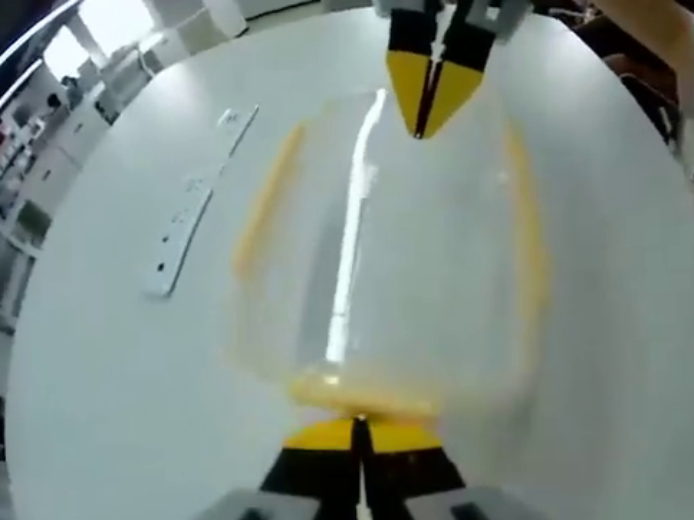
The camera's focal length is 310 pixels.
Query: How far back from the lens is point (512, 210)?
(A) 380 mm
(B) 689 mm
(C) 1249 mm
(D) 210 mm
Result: (D) 210 mm
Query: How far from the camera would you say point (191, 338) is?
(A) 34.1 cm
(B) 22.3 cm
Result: (B) 22.3 cm
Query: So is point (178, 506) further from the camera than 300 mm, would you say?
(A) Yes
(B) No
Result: (B) No
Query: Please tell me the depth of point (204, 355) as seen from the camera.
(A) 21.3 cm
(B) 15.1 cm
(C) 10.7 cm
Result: (A) 21.3 cm
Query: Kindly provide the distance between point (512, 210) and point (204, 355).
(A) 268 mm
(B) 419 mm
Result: (A) 268 mm
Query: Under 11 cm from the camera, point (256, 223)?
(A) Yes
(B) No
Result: (B) No
